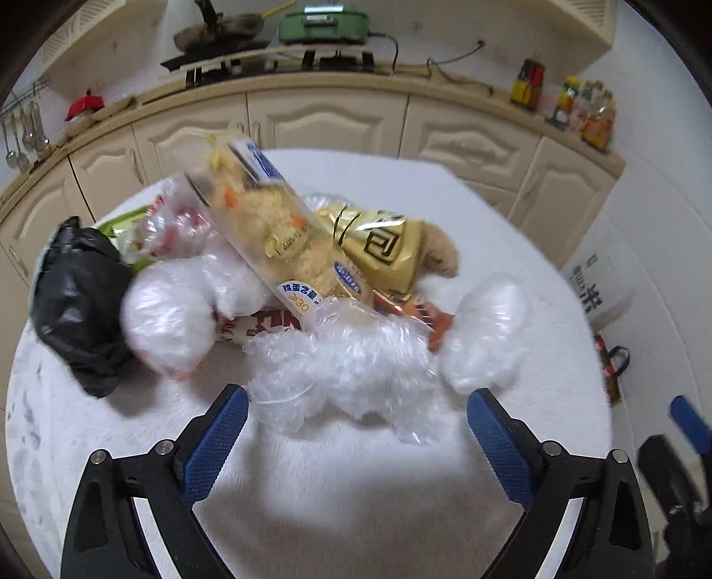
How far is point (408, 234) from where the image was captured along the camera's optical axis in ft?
0.497

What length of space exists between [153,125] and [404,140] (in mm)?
739

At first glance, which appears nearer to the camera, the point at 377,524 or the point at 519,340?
the point at 377,524

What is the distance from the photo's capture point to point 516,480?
0.207 feet

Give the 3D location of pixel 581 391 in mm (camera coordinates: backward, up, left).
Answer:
(-132, -54, -148)

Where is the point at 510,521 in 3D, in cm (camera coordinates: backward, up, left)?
(-9.0, -10.3, -7.5)

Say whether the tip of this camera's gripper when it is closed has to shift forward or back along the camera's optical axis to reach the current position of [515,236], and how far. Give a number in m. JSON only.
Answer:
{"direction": "forward", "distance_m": 0.100}

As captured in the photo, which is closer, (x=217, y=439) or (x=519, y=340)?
(x=217, y=439)

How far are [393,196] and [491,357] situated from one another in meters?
0.187

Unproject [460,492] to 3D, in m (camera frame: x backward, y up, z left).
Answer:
(-0.103, -0.085, -0.049)

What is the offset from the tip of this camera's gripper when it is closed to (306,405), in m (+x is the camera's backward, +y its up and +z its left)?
(0.021, -0.005, 0.020)

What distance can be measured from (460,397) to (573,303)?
147 millimetres

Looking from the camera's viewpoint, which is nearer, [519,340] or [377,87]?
[519,340]

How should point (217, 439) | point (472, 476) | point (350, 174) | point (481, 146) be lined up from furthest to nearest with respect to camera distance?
1. point (481, 146)
2. point (350, 174)
3. point (472, 476)
4. point (217, 439)

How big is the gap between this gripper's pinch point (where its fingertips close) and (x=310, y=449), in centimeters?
3.8

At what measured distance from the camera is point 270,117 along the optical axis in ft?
1.881

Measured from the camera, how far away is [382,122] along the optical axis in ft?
1.943

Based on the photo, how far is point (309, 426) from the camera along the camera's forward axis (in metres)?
0.122

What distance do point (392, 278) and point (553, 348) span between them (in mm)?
122

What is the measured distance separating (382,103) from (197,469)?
0.740 meters

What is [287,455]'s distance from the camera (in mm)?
112

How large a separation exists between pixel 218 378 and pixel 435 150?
0.749m

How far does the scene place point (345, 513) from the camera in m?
0.097

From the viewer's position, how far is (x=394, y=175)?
0.278 m

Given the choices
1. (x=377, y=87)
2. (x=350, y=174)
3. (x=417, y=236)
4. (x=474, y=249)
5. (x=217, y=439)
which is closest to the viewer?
(x=217, y=439)

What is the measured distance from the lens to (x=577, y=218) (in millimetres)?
749

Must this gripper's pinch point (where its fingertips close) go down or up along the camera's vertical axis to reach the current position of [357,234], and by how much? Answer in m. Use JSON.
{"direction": "up", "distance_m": 0.077}
